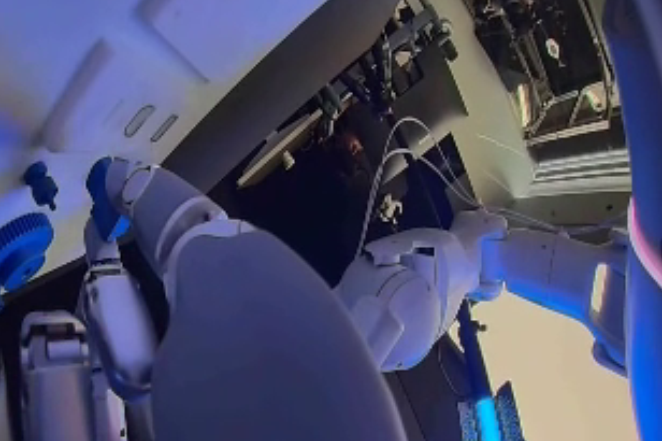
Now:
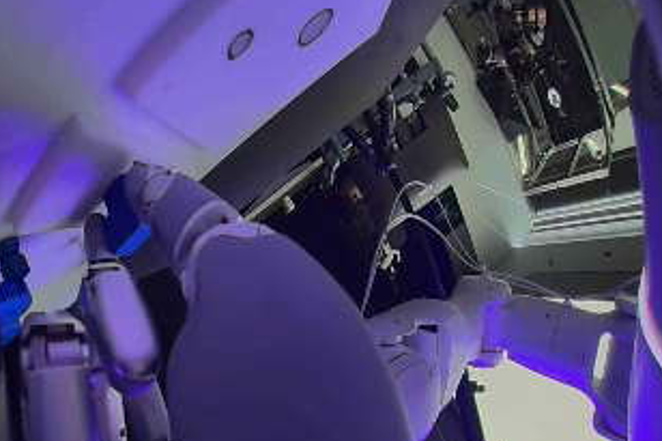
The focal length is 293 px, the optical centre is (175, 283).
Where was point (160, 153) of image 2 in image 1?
[170, 86]
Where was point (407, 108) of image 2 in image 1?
[403, 57]
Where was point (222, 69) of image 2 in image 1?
[222, 0]
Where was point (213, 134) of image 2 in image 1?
[216, 65]
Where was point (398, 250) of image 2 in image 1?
[400, 202]
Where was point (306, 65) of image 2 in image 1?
[296, 1]
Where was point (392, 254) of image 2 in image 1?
[393, 206]
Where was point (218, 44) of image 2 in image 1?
out of view
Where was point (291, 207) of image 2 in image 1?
[290, 163]
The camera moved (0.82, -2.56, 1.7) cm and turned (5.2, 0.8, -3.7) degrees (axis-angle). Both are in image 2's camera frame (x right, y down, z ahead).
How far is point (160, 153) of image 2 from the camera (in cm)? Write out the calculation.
Match in image 1: (170, 86)
Lens distortion: too large to triangulate
Estimated depth ≈ 14.8 cm
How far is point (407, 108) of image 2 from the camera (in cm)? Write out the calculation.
Match in image 1: (403, 57)
Lens distortion: too large to triangulate
Estimated depth ≈ 98.6 cm
